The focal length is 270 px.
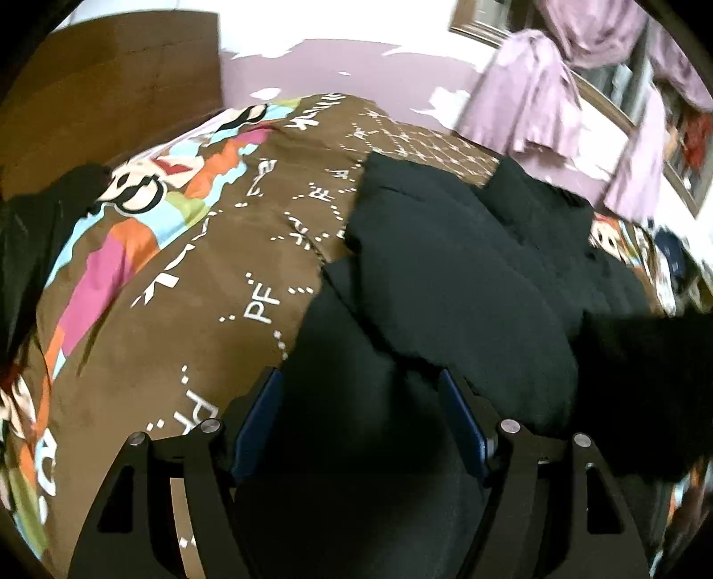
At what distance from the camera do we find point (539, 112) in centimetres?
59.8

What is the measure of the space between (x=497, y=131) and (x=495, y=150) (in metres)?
0.073

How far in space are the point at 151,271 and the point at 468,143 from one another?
991 millimetres

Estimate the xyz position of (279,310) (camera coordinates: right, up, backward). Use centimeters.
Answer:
(-6.1, -0.8, -20.4)

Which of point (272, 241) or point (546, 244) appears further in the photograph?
point (546, 244)

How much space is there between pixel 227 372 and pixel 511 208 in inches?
15.31

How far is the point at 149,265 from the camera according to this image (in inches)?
10.92

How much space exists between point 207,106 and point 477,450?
118.5 cm

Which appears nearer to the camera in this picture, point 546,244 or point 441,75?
point 546,244

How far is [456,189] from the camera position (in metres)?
0.313

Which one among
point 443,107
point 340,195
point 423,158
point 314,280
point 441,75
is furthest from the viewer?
point 443,107

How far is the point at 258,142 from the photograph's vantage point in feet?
1.736

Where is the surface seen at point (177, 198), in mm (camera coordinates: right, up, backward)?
(-299, 169, -360)

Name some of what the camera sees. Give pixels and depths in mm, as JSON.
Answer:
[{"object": "brown patterned bedspread", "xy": [186, 275], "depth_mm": 238}]

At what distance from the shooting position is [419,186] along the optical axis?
285 mm

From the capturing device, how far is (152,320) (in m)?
0.201

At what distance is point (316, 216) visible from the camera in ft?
0.933

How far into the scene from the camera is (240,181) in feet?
1.422
